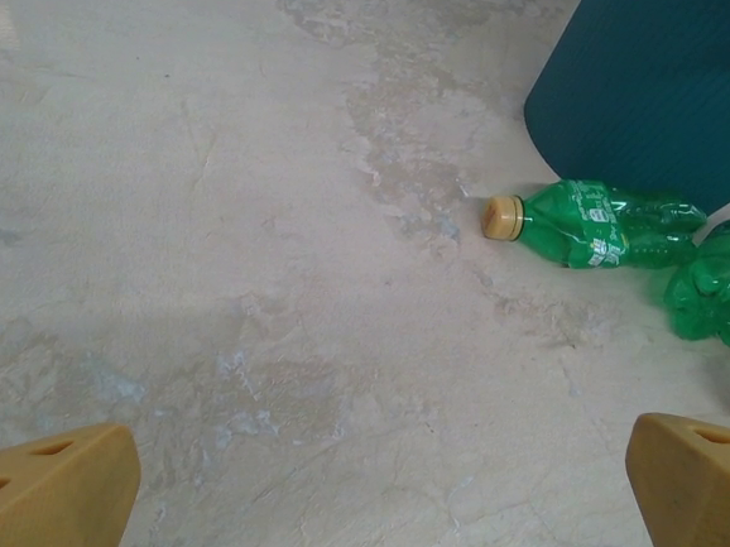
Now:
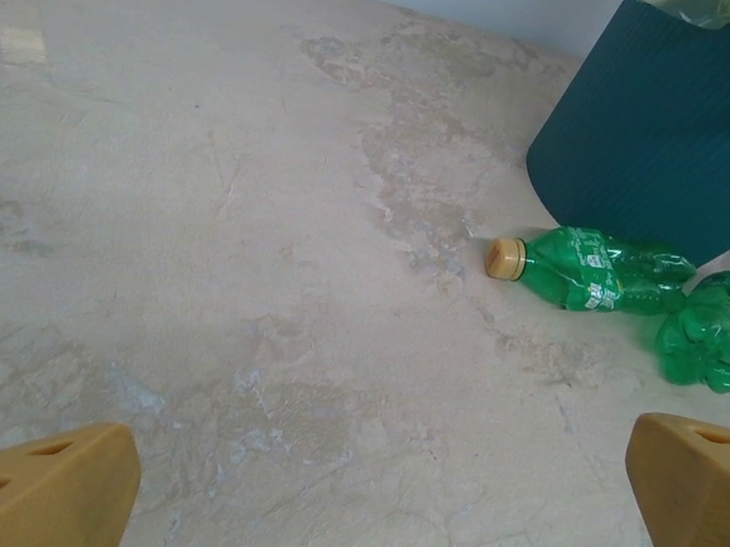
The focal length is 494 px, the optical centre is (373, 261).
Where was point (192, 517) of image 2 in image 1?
[178, 506]
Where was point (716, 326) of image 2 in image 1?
[729, 277]
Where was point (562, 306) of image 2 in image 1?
[564, 264]
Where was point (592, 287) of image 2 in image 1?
[596, 243]
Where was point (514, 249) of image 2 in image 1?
[511, 207]
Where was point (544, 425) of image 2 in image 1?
[548, 389]
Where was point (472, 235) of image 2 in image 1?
[467, 195]
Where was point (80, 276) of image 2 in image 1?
[49, 263]
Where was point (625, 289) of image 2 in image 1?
[631, 243]
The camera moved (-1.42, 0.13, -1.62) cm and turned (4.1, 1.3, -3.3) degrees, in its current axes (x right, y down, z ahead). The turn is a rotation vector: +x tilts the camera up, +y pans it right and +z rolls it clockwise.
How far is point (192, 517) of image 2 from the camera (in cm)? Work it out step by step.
Same point in image 1: (178, 506)
Lens distortion: small
Without the rotation = (178, 506) rotated by (-4.1, -1.3, 3.3) degrees = (141, 542)
Parallax in x = 141 - 192 = -51 px
Pixels from centre = 141 - 373 = -232 px
Depth = (focal length × move right - pixels from centre × move ahead) / parallax = (494 × (-1.42) - (-232) × (-1.62)) / (-51) = (-701.48 - 375.84) / (-51) = -1077.32 / (-51) = 21.1 cm
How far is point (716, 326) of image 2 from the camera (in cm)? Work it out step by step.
Same point in image 1: (729, 277)
Lens distortion: small
Without the rotation = (729, 277) rotated by (-4.1, -1.3, 3.3) degrees = (712, 332)
Parallax in y = 332 - 326 = 6 px, too small to triangulate
Depth by eye ≈ 34.2 cm
